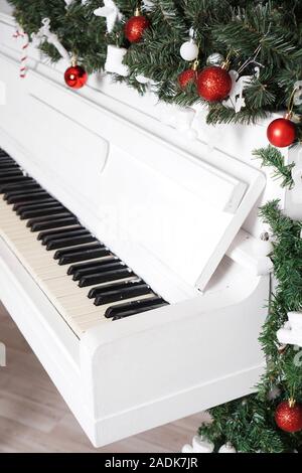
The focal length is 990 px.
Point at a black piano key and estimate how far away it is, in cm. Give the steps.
Pixel: (133, 308)
Opposite edges: (105, 315), (166, 302)
Size in pixels = sqrt((166 - 105)**2 + (315 - 302)**2) = 62 px
Real size ~ 8.6 cm
Distance = focal length * real size / size in pixels = 990 * 8.6 / 62 = 137.3 cm
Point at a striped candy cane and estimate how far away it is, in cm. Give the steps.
Pixel: (23, 51)
Opposite edges: (22, 30), (23, 77)
Size in pixels = sqrt((23 - 22)**2 + (77 - 30)**2) = 47 px
Real size ~ 8.9 cm
Distance = focal length * real size / size in pixels = 990 * 8.9 / 47 = 187.5 cm
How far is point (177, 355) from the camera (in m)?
1.270
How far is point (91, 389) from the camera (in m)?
1.224
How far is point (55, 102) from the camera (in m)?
1.785
